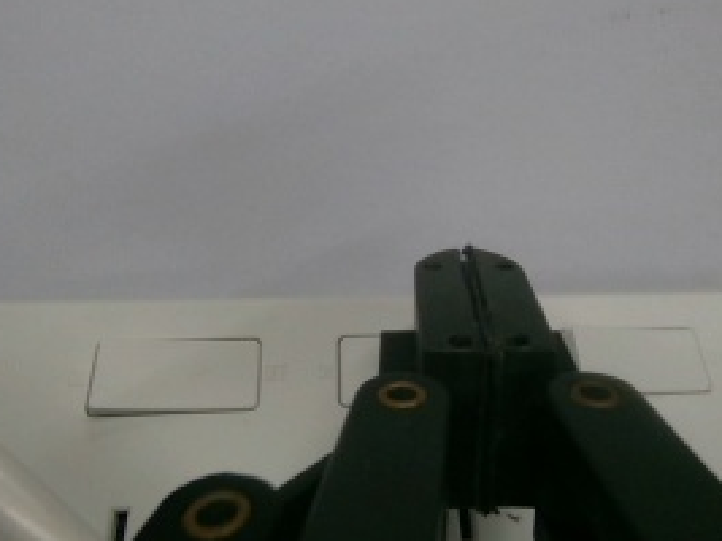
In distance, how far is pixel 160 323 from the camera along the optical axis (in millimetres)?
114

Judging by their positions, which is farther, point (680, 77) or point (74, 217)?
point (680, 77)

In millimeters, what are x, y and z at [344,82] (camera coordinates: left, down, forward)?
(5, -58, 181)

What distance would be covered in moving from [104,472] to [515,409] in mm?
70

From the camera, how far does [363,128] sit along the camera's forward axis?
0.173 metres

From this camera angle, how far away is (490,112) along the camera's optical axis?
0.178 m

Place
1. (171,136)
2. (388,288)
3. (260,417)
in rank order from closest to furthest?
(260,417) → (388,288) → (171,136)

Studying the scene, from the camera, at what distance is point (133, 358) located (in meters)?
0.110

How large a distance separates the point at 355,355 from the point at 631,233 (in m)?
0.093

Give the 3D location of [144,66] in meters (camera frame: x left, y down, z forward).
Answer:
(0.065, -0.061, 0.181)

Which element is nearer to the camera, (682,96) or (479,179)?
(479,179)

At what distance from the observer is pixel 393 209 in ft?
0.523

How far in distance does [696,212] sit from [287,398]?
0.426 feet

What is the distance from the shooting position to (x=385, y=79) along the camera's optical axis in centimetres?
18.3

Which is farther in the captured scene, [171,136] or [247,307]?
[171,136]

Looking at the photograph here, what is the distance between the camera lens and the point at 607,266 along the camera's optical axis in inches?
6.03

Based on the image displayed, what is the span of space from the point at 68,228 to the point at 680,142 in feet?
0.581

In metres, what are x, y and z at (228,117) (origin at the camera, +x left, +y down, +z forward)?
(0.038, -0.044, 0.172)

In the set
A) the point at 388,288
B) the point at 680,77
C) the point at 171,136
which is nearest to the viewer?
the point at 388,288

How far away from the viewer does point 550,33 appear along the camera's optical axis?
0.197 meters

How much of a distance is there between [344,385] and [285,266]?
0.049m

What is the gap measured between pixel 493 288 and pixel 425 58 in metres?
0.121

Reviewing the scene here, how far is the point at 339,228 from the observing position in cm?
15.6
